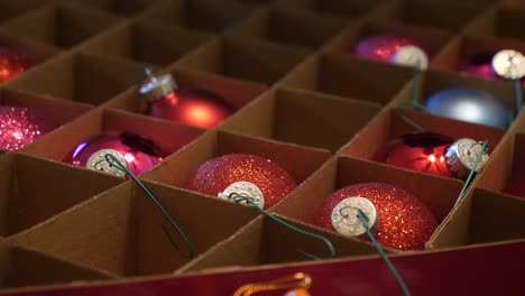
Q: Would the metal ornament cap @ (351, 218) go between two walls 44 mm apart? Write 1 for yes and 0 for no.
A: 1
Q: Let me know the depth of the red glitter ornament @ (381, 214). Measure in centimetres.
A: Maybe 68.5 cm.
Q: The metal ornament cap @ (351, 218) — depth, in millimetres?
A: The camera is 674 mm from the metal ornament cap @ (351, 218).
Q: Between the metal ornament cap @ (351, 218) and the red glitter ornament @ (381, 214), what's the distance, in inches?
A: My estimate is 0.8 in.
